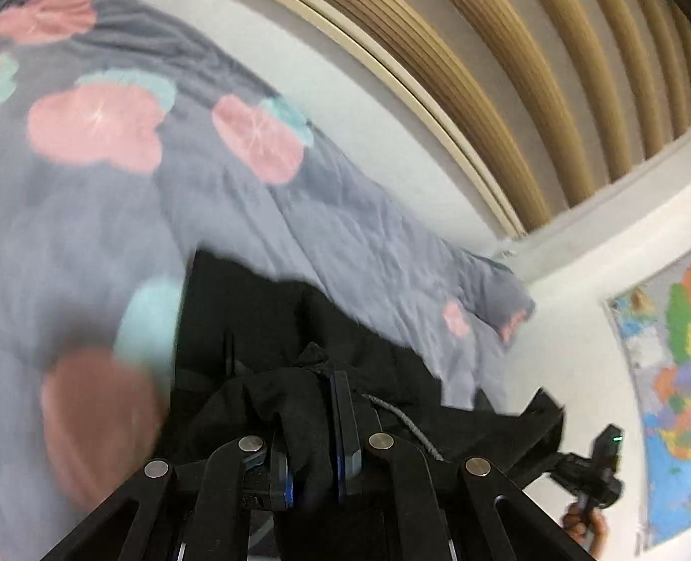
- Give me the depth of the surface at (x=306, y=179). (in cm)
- 59.4 centimetres
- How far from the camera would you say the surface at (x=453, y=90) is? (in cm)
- 62.0 centimetres
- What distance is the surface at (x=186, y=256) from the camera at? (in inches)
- 13.5 inches
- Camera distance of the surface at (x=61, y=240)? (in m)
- 0.223 metres
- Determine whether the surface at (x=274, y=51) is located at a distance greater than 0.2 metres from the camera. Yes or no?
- yes
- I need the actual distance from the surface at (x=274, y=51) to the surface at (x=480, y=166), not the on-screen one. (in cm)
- 60.4 centimetres
